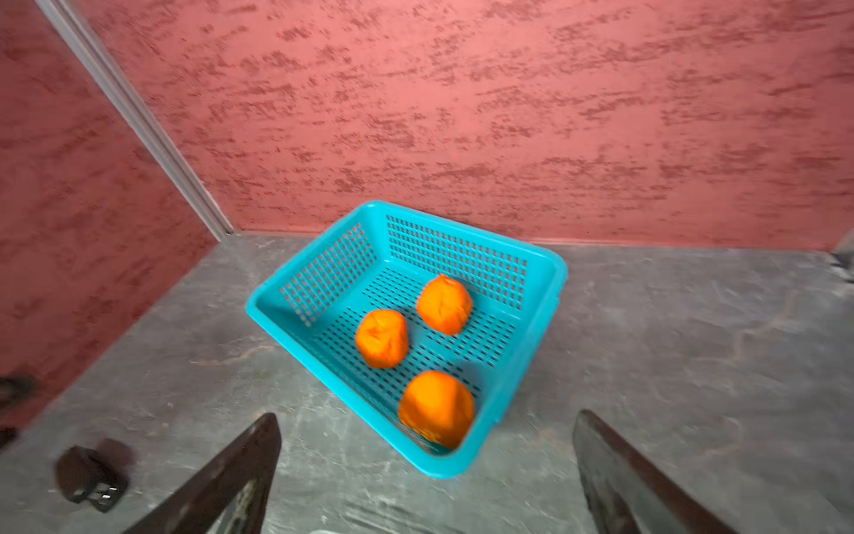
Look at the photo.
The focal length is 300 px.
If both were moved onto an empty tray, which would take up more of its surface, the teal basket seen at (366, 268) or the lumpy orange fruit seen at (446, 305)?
The teal basket.
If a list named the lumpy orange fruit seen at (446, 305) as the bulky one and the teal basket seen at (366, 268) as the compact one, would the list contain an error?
Yes.
